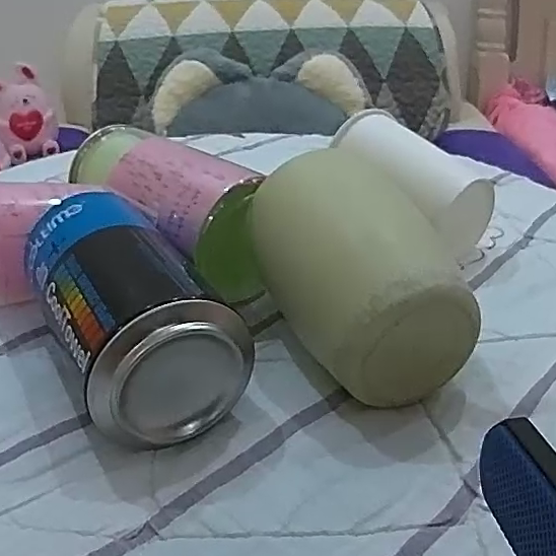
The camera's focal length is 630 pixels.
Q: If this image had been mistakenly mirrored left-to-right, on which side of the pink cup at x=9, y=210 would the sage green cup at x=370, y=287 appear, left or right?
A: Left.
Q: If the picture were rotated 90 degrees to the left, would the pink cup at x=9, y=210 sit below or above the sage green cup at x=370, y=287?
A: Below.
